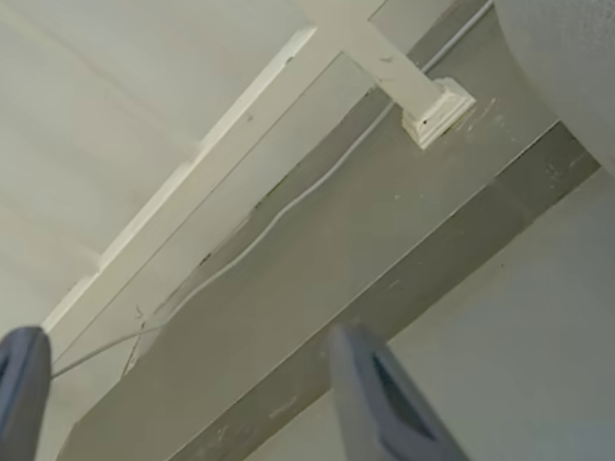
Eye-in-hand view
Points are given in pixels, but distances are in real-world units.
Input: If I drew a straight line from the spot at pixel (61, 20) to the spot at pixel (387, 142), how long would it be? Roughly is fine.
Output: Straight line: 18 in.
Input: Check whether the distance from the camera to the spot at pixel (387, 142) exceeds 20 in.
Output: Yes
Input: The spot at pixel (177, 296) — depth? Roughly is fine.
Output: 43 in.
